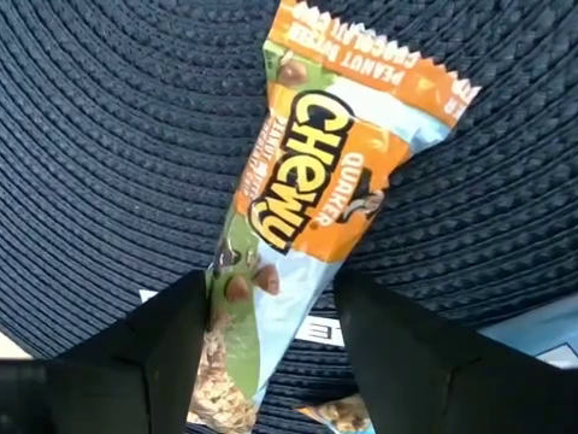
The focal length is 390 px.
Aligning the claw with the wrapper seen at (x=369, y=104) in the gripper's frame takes 0.015 m to the right and 0.051 m up.
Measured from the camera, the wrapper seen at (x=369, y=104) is 0.076 m away.
